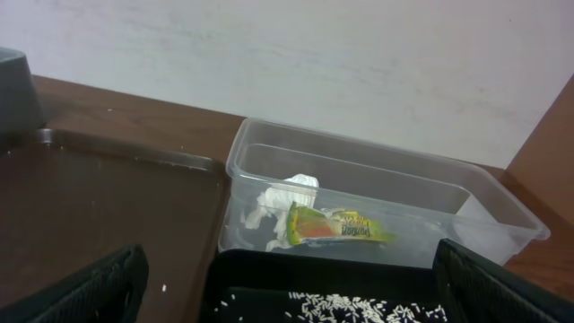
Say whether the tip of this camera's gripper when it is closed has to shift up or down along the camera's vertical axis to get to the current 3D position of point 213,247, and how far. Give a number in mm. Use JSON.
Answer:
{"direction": "down", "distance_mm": 53}

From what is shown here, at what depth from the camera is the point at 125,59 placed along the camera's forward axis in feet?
1.814

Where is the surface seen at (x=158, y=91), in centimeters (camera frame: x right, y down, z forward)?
(-25.3, -13.9, 58.3)

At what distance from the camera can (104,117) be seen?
1.601ft

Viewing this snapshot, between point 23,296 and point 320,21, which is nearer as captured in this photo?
point 23,296

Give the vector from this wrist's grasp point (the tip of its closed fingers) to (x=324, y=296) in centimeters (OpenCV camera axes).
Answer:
(3.9, 9.6, 18.5)

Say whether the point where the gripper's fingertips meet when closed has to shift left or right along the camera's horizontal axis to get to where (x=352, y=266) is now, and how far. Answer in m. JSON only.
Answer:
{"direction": "right", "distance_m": 0.065}

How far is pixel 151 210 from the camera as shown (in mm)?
328

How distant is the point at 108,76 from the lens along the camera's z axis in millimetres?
570

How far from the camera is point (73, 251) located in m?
0.264

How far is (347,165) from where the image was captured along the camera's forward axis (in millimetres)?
380

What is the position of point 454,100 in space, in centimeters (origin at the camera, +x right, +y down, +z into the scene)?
(34.6, -12.1, 58.9)

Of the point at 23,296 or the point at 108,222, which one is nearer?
the point at 23,296

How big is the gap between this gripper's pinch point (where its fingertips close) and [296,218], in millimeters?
182

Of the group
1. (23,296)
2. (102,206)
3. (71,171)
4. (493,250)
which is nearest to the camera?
(23,296)

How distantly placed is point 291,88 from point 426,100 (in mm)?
276

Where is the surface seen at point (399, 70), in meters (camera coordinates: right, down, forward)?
(0.222, -0.173, 0.559)

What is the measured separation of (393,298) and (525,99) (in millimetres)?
547

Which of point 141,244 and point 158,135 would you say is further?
point 158,135

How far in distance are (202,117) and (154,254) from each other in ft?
1.103

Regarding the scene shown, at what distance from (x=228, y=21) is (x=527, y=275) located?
593 mm

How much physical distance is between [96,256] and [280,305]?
0.573 ft

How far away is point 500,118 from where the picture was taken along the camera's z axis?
607 millimetres

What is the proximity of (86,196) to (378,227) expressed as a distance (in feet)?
1.037

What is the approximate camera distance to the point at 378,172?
1.261ft

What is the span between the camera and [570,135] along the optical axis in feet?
1.778

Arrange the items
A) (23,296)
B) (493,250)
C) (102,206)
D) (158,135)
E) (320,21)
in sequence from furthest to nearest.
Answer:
(320,21)
(158,135)
(102,206)
(493,250)
(23,296)
